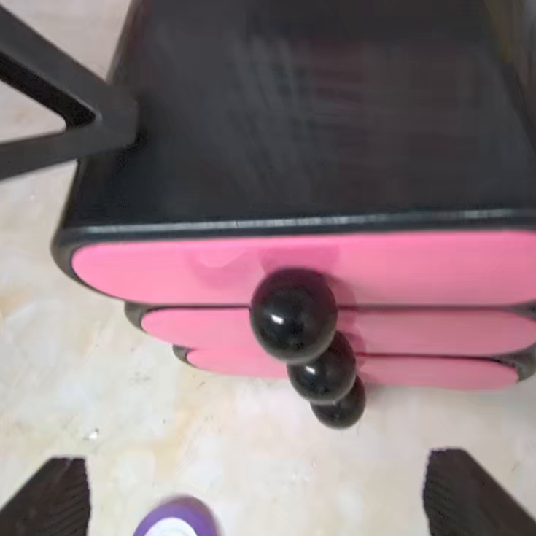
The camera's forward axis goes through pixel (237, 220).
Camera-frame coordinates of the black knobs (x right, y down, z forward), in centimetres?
(1.5, 3.0, 15.8)

